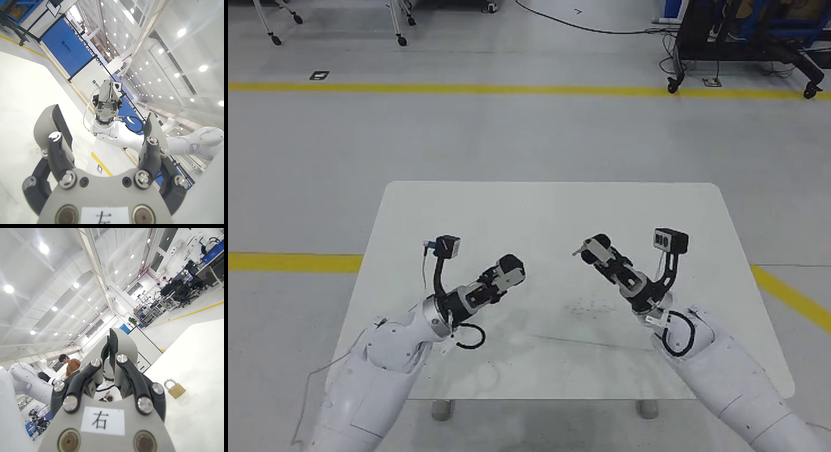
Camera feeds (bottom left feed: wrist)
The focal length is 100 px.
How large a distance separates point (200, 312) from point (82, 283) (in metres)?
3.87

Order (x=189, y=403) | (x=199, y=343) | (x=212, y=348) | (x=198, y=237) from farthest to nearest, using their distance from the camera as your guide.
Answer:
(x=198, y=237), (x=199, y=343), (x=212, y=348), (x=189, y=403)

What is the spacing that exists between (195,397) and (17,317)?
158.53 inches

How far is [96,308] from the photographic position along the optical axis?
5730 mm

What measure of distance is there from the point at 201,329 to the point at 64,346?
20.726 feet

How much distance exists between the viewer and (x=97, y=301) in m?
5.53

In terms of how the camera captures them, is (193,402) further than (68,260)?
No

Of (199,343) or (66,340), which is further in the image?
(66,340)

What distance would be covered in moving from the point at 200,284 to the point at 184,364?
180.84 inches

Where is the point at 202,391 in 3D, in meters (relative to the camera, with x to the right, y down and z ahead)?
(0.248, 0.139, 0.281)

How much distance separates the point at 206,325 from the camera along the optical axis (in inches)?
19.44

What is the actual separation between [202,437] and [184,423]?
0.180 feet

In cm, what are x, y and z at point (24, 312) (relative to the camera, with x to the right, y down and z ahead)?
(-258.3, -83.0, 274.1)

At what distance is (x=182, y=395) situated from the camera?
0.33 metres

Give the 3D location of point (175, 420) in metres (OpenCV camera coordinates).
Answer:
(0.174, 0.220, 0.282)

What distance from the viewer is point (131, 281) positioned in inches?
227.17

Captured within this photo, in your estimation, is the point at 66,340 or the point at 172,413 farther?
the point at 66,340

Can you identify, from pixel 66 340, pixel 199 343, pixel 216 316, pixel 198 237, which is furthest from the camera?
pixel 66 340

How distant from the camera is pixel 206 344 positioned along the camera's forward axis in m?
0.40

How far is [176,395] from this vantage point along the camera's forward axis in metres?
0.33

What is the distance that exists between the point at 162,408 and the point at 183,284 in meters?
4.90

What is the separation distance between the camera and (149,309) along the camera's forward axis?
5387 mm

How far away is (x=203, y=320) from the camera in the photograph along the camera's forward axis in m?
2.01
